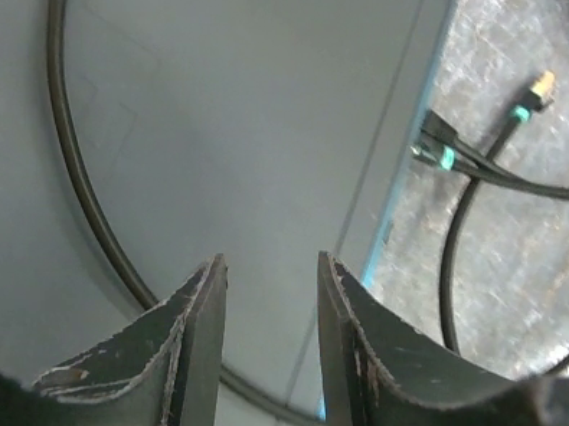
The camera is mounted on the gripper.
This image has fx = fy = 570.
Prompt: Depth reading at the surface at [382, 72] in meters?
Response: It's about 0.275m away.

Prompt: If I'm looking through this camera, how far away is the surface at [363, 66] in meters?
Response: 0.272m from the camera.

Prompt: Which would the camera see as farther away: the black plug seen at [435, 153] or the surface at [506, 190]?
Response: The surface at [506, 190] is the more distant one.

